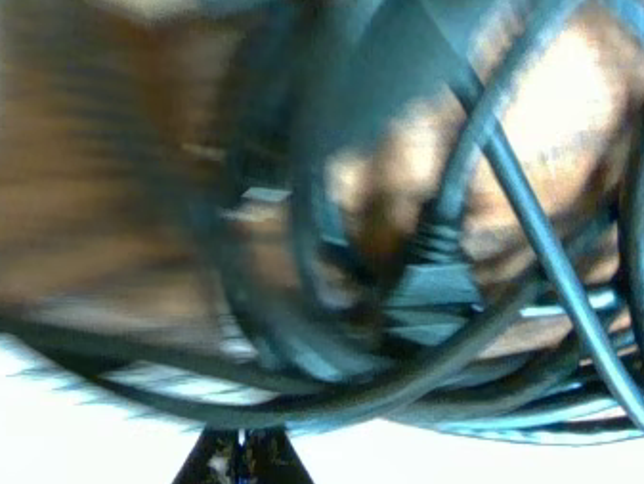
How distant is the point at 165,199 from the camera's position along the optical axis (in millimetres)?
94

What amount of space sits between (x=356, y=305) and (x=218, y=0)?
55 millimetres

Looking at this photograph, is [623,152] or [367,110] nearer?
[367,110]

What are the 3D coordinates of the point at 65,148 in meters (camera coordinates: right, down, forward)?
(-0.037, -0.014, 0.087)

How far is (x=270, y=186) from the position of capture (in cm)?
9.8

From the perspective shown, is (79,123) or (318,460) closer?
(79,123)

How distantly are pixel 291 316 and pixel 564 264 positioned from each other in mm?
48

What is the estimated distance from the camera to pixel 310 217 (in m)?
0.102

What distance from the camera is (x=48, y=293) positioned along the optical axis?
0.095 m

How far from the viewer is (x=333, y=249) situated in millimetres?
106

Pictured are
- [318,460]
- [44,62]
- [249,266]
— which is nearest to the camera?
[44,62]

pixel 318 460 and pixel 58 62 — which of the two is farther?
pixel 318 460

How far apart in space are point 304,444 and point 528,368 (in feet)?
0.149

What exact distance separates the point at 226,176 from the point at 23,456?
2.42 inches

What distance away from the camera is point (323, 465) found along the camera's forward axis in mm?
126

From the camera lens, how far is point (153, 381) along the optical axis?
0.105 metres

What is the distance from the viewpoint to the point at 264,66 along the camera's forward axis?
0.090m

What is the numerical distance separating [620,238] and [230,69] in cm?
7.8

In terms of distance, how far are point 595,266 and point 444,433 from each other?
44mm

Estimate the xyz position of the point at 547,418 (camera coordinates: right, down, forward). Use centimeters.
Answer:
(4.4, 3.4, 12.7)

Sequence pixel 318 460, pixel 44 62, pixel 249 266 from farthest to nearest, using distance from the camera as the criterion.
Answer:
pixel 318 460 → pixel 249 266 → pixel 44 62

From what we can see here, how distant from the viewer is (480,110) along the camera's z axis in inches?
4.06

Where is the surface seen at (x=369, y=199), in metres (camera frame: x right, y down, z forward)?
(0.008, -0.007, 0.105)
